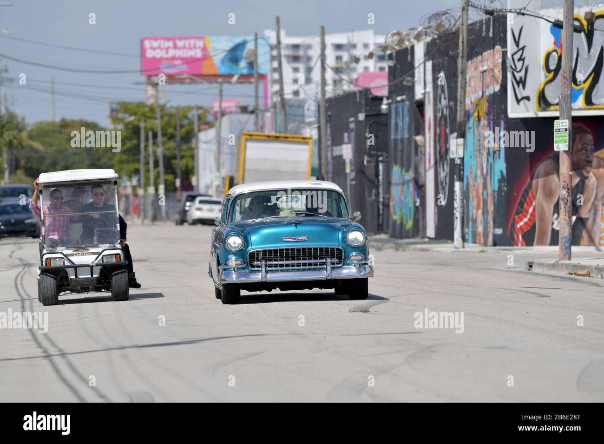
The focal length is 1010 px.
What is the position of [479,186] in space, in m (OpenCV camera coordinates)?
(5.36, -1.09, 30.59)

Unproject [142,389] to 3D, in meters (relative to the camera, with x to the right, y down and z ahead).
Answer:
(-1.26, 1.32, 8.00)

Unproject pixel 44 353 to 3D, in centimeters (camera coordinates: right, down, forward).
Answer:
(-263, 135, 1034)

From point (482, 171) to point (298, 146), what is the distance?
269 inches

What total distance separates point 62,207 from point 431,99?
21.6 metres

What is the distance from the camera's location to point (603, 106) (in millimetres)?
26656

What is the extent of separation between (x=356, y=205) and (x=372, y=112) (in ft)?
13.7

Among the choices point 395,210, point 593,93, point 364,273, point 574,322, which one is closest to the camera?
point 574,322

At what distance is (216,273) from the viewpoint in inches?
562

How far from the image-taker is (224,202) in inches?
618

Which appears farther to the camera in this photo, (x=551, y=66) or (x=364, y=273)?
(x=551, y=66)

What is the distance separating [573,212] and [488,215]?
111 inches

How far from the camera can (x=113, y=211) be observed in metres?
15.8

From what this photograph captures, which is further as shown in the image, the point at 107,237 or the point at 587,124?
the point at 587,124

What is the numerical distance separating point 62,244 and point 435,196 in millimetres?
20937

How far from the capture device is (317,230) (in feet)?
44.7

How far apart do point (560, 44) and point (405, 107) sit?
11.9 metres

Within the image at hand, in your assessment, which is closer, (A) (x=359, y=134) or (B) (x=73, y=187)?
(B) (x=73, y=187)

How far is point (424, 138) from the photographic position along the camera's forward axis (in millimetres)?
36281

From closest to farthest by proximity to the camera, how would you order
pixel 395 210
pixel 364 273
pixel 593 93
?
pixel 364 273
pixel 593 93
pixel 395 210

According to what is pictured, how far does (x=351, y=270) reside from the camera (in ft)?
44.4

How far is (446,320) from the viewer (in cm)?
1145

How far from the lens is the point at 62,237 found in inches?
616
